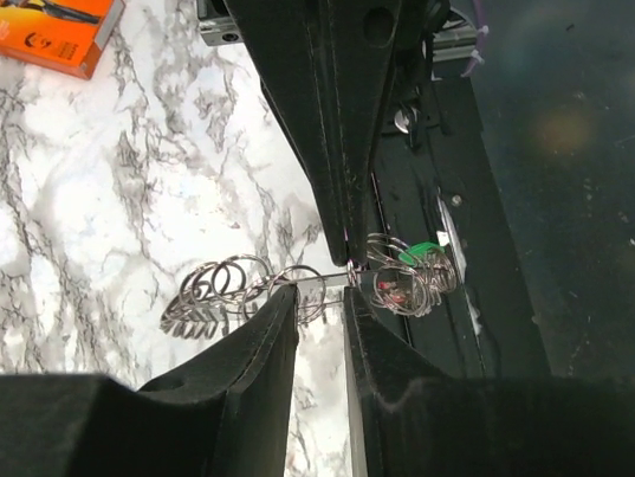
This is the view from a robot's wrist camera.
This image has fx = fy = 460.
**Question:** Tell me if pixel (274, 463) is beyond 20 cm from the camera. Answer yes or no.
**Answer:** no

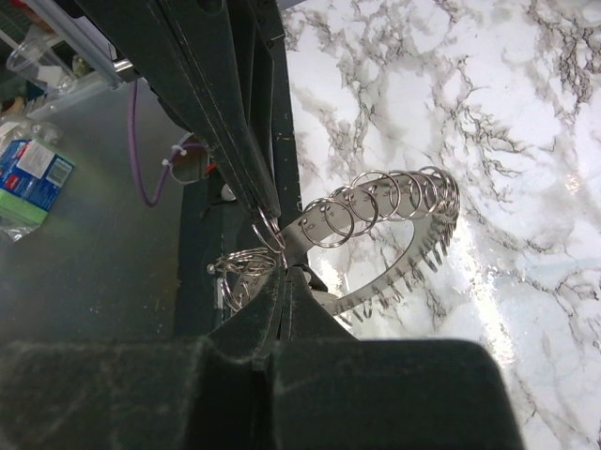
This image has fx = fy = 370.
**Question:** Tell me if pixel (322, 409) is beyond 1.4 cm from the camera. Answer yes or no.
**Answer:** yes

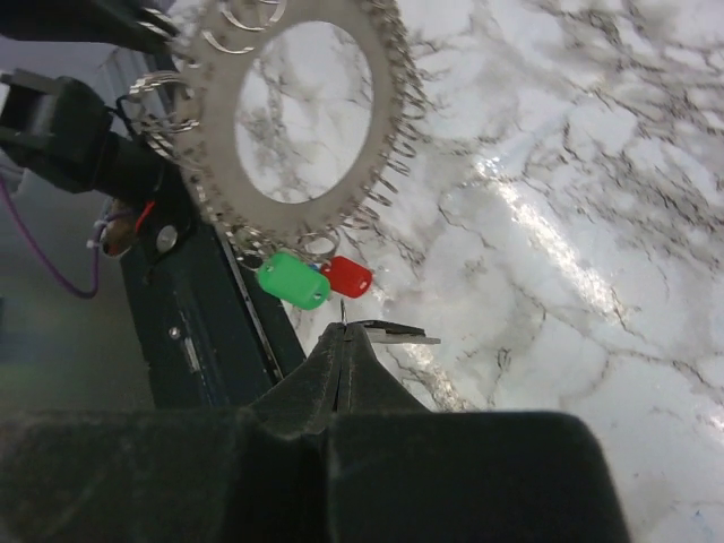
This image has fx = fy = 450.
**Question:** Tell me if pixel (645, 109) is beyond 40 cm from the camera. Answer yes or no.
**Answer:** no

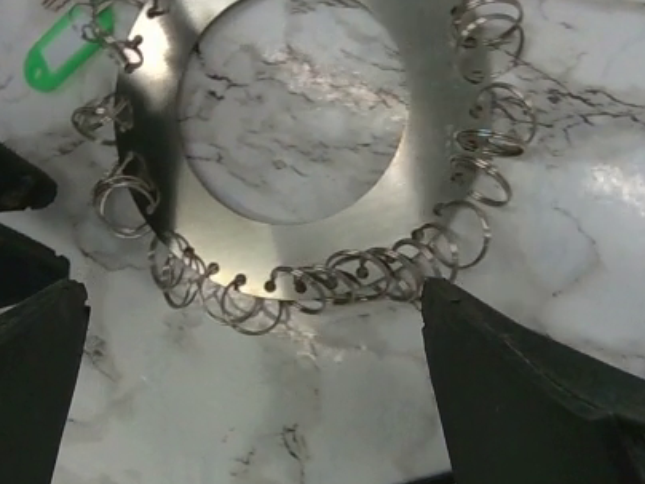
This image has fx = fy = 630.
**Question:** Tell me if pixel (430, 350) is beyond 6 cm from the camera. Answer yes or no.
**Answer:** yes

